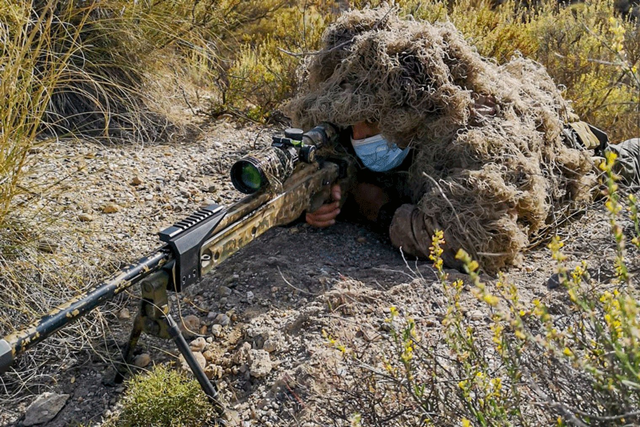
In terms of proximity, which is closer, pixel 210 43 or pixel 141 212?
pixel 141 212

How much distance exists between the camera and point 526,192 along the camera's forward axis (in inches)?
125

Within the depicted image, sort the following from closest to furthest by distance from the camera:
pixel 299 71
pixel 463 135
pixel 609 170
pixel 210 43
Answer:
pixel 609 170
pixel 463 135
pixel 299 71
pixel 210 43

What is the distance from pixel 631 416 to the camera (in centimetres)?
146

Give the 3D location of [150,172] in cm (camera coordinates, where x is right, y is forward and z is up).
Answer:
(-111, 413, 27)

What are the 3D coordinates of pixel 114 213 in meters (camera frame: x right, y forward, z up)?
(-1.18, 3.62, 0.00)

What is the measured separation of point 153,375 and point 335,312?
0.82 meters

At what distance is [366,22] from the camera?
3416 millimetres

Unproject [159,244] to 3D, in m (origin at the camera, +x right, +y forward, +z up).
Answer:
(-0.88, 3.45, -0.17)

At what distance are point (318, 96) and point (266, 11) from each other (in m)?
4.00

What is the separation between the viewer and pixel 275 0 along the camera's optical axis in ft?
23.2

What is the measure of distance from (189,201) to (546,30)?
4128 millimetres

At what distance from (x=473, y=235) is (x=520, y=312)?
1.42m

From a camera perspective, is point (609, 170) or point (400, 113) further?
point (400, 113)

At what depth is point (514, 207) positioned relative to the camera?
3.17 metres

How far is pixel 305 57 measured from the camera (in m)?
4.17

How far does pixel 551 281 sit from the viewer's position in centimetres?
311

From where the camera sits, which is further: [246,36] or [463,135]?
[246,36]

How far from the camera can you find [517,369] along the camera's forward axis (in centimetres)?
157

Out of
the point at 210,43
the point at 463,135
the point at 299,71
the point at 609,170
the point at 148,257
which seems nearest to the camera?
the point at 609,170

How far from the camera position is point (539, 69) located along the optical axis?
162 inches

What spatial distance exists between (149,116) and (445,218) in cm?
259

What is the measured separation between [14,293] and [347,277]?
1.50m
